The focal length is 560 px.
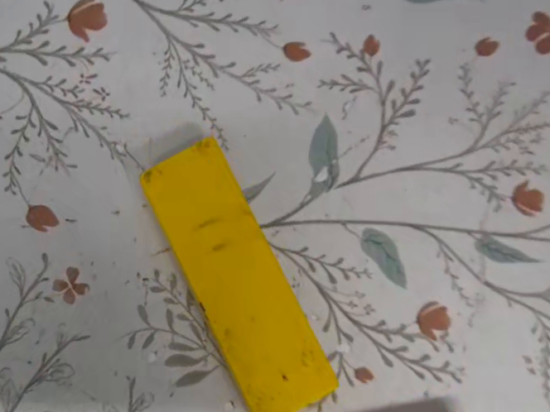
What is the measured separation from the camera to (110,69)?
213 millimetres

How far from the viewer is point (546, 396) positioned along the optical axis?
7.74 inches

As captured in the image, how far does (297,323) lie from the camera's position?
181 millimetres

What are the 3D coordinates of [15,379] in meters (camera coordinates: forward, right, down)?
(0.178, -0.091, 0.056)

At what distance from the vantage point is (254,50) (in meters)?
0.221

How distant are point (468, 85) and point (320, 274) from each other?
0.277ft

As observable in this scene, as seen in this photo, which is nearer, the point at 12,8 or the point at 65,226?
the point at 65,226

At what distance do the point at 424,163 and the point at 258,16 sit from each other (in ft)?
0.260

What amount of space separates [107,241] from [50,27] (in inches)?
3.19

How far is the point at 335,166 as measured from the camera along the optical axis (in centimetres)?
21.1

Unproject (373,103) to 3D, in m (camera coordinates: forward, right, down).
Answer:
(0.219, 0.033, -0.033)

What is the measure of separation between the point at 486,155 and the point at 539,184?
20 millimetres

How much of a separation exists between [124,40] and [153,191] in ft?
0.205

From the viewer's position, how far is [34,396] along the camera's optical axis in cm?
17.7

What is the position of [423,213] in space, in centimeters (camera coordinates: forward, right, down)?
(21.0, 5.1, 0.4)

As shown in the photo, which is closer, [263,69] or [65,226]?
[65,226]

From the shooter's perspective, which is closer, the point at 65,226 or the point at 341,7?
the point at 65,226

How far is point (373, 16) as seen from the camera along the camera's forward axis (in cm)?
22.9

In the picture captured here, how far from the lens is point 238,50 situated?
0.220 meters

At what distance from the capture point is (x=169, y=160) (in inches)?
7.51

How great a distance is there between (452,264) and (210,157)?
0.091 m
